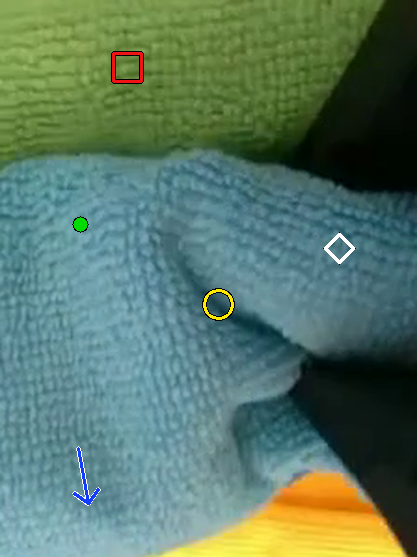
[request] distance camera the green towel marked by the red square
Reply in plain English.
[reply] The depth of the green towel marked by the red square is 94 mm.
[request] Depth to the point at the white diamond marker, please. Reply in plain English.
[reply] The point at the white diamond marker lies at roughly 81 mm from the camera.
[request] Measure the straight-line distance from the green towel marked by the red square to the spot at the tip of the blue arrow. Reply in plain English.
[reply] The distance from the green towel marked by the red square to the spot at the tip of the blue arrow is 67 mm.
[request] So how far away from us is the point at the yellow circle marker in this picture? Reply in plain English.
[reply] Relative to the camera, the point at the yellow circle marker sits at a depth of 87 mm.
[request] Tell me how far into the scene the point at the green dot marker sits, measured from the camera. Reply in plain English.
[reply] Looking through the camera, the point at the green dot marker is about 88 mm away.
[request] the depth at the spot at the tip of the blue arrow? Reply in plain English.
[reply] The distance between the lens and the spot at the tip of the blue arrow is 91 mm.
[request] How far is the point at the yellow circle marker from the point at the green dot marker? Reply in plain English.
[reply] Taking depth into account, the point at the yellow circle marker and the point at the green dot marker are 23 mm apart.
